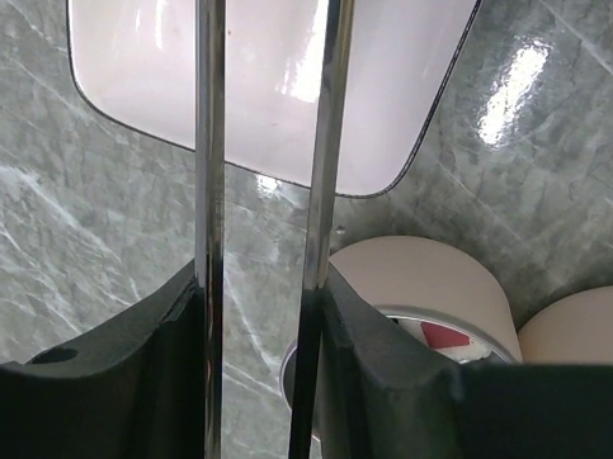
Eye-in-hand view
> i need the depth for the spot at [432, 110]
Looks like 7.5 inches.
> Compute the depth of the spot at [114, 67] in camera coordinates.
That's 8.2 inches.
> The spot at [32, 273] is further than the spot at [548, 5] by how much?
The gap is 5.8 inches.
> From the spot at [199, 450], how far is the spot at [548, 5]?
7.8 inches
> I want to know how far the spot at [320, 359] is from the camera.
Estimated at 4.6 inches.
